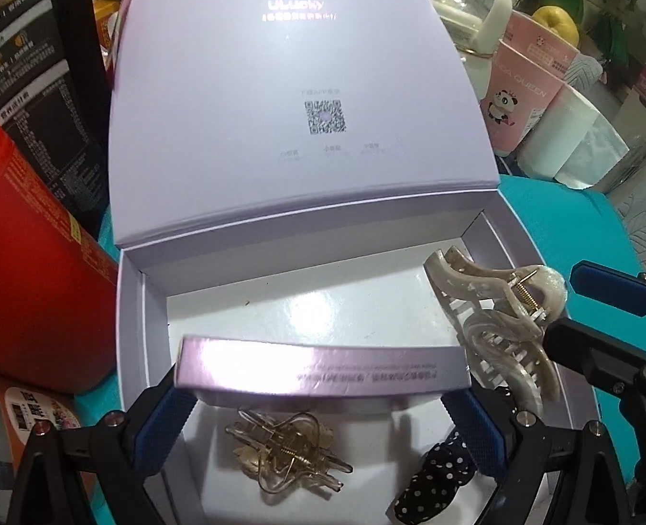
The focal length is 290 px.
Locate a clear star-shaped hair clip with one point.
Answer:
[288,459]

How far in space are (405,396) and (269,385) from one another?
0.04m

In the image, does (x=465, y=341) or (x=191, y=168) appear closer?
(x=191, y=168)

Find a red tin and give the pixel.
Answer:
(7, 260)

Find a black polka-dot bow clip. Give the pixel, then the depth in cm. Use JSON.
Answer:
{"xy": [432, 483], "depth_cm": 10.6}

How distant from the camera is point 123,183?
11.3 cm

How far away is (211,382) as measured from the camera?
0.230ft

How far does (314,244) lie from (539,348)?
0.15m

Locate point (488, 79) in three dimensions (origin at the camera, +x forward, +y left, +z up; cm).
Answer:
(20.2, -15.5, 17.2)

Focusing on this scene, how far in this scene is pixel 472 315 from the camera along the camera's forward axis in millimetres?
157

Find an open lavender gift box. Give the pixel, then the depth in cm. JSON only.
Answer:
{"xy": [141, 331], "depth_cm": 11.8}

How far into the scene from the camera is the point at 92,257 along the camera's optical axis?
12.0 centimetres

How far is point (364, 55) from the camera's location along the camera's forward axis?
5.43 inches

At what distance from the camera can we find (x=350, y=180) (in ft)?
0.45

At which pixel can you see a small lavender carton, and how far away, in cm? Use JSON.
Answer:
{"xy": [324, 367], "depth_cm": 7.7}

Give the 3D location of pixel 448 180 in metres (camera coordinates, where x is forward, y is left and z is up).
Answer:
(0.150, -0.070, 0.047)

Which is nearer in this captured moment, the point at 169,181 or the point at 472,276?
the point at 169,181

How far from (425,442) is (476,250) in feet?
0.44

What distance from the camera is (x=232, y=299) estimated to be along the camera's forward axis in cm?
16.6

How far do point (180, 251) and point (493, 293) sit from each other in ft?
0.54

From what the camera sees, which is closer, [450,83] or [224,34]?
[224,34]

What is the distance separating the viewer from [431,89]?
0.15m
